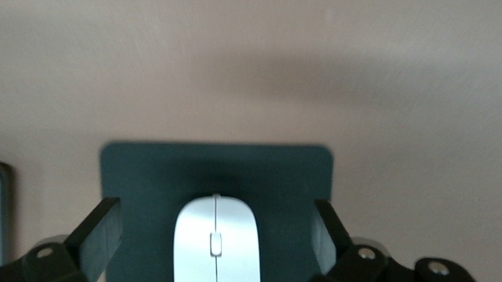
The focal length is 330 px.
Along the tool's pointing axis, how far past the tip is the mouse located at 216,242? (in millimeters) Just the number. 44
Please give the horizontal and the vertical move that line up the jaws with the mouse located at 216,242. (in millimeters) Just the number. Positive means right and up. [-3, -38]
